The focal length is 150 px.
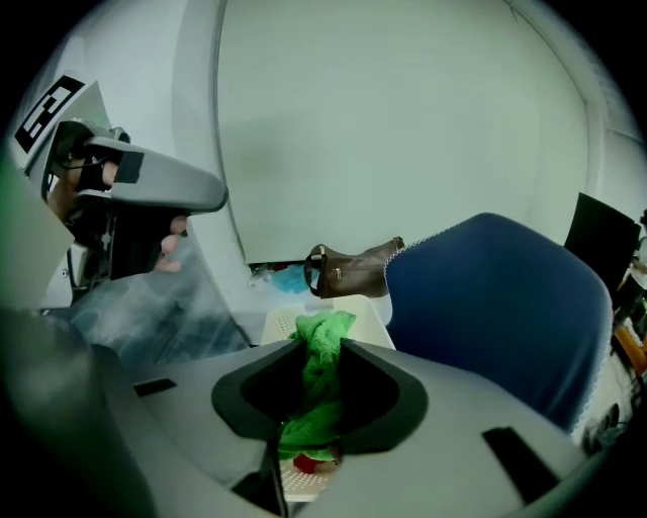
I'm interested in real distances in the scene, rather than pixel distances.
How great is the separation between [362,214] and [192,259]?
23.62 inches

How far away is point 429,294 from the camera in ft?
0.868

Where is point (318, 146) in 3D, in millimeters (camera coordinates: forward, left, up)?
(437, 20, 391)

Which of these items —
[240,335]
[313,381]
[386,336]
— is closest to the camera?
[313,381]

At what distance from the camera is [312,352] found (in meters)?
0.097

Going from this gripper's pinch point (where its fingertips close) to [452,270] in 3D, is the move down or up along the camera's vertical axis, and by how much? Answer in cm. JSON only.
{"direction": "up", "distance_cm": 3.9}

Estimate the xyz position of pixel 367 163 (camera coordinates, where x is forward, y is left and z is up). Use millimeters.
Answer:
(466, -148, 347)

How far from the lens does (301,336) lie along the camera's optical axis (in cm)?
10.5

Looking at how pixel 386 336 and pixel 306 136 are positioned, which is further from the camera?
pixel 306 136

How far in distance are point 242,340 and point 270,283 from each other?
0.298 metres

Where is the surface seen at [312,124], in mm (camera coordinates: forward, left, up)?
(400, 40, 454)

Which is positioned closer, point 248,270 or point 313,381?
point 313,381

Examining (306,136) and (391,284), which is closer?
(391,284)

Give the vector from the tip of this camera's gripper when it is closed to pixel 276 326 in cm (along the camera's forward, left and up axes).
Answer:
(24.8, 11.4, -10.5)

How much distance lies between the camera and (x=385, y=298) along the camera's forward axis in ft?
1.983

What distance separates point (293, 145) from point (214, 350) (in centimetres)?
75.6

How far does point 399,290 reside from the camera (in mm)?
341

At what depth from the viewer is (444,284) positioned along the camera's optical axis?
0.236 m

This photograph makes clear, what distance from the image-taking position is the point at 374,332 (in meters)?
0.325

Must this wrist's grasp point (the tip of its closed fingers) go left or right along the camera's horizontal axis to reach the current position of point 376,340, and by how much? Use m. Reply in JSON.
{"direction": "right", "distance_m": 0.123}

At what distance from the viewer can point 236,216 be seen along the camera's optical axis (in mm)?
555

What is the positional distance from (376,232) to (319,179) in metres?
0.303

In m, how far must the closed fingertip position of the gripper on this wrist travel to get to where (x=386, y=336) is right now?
0.232

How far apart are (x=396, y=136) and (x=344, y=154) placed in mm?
203

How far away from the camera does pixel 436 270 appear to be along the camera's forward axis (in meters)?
0.253

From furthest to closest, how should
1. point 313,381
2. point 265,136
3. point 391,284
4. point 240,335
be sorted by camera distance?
point 240,335, point 265,136, point 391,284, point 313,381

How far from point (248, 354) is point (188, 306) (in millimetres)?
445
